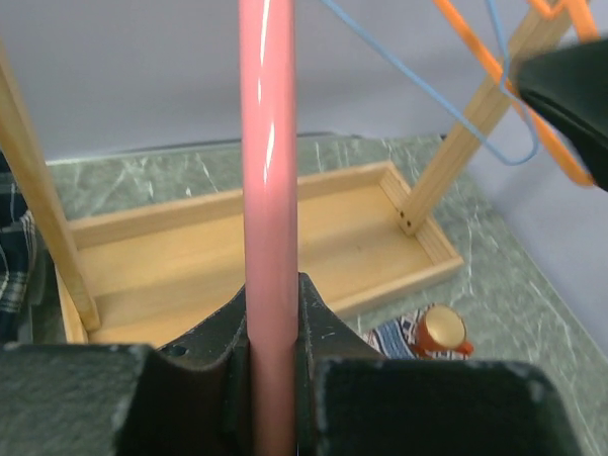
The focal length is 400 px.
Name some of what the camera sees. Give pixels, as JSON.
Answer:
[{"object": "pink hanger", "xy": [269, 140]}]

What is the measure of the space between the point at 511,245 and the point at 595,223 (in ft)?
0.46

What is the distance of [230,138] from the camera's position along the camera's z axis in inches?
29.94

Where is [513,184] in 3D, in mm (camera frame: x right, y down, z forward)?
(432, -90, 817)

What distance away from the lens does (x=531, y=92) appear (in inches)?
5.73

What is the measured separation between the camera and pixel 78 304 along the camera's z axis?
433 millimetres

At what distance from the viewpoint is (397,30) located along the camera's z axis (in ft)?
2.25

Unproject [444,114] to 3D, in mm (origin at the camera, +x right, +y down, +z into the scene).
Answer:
(320, -258, 904)

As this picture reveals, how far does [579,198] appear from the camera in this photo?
0.71m

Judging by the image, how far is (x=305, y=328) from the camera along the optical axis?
9.1cm

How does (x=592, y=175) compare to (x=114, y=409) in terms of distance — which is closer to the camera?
(x=114, y=409)

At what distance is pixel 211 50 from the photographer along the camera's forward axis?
59.9cm

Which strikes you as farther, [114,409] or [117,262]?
[117,262]

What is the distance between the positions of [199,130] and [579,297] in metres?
0.77

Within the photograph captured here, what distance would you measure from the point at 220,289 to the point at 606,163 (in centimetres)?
48.7

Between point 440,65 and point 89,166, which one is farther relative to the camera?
point 440,65

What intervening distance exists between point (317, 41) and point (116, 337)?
1.775ft

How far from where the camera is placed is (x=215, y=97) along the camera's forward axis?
2.218ft
